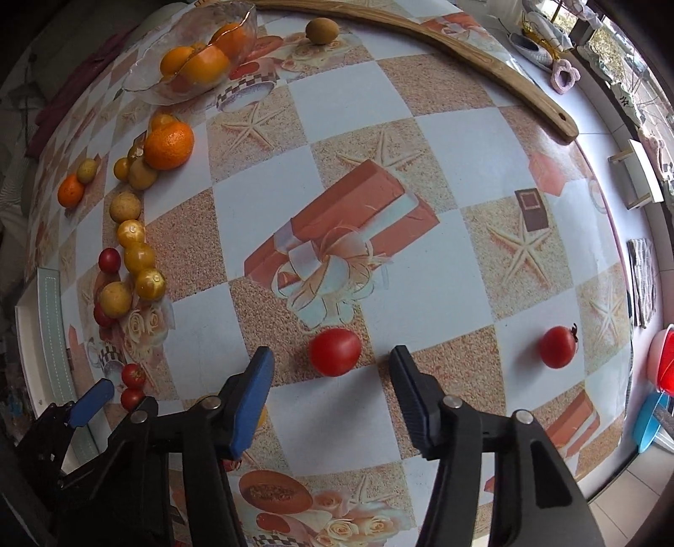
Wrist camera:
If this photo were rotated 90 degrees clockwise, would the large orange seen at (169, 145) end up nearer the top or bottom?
Top
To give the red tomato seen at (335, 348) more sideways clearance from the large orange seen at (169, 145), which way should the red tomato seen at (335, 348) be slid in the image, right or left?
Right
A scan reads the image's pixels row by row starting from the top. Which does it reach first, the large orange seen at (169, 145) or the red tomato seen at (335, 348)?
The large orange
